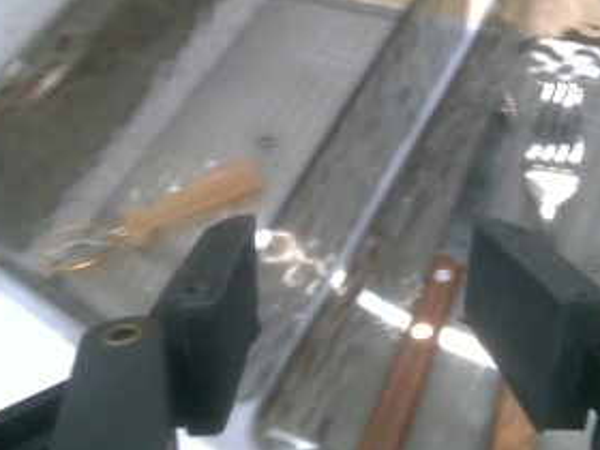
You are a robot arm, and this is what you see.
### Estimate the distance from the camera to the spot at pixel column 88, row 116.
26.5 cm

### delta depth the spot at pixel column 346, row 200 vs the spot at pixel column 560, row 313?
14.9 cm

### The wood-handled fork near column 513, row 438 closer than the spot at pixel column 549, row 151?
Yes

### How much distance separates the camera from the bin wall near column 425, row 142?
17.7 cm

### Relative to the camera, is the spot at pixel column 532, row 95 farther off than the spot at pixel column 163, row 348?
Yes

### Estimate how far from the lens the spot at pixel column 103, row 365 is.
6.3 cm

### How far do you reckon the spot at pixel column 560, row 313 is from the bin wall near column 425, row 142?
11.9 cm

